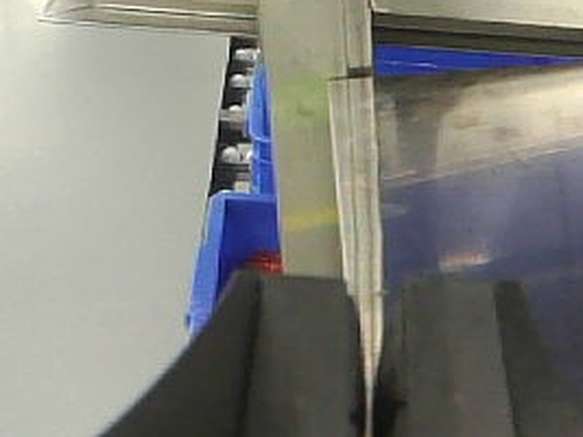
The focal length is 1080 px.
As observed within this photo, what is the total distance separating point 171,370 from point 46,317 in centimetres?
155.4

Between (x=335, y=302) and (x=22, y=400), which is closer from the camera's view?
(x=335, y=302)

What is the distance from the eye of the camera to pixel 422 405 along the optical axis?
9.4 centimetres

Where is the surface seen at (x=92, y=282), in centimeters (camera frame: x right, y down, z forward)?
(-30.3, 9.7, 169.3)

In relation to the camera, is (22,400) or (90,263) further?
(90,263)

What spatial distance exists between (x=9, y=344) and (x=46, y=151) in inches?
26.17

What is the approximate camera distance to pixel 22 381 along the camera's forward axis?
4.886ft

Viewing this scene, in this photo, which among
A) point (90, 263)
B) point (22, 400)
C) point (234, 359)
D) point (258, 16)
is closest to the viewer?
point (234, 359)

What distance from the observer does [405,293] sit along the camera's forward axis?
0.111 metres

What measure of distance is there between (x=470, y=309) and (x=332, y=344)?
0.049 ft

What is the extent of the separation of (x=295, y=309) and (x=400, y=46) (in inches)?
20.74

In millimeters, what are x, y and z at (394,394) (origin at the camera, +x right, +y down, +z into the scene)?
(9, 16, 98)

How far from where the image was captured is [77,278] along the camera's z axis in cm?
171.0

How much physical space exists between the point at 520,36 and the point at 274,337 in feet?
1.777

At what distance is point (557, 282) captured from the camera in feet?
1.256

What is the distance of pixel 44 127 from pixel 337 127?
5.942 feet

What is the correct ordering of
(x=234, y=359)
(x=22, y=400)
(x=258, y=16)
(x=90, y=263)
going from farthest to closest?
(x=90, y=263) → (x=22, y=400) → (x=258, y=16) → (x=234, y=359)

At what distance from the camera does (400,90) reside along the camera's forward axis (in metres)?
0.577

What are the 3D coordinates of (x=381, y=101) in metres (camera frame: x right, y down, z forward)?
(0.047, -0.061, 0.564)

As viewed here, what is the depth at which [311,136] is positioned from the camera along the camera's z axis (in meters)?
0.604

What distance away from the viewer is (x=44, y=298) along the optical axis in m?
1.663

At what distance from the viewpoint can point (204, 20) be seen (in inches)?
24.60
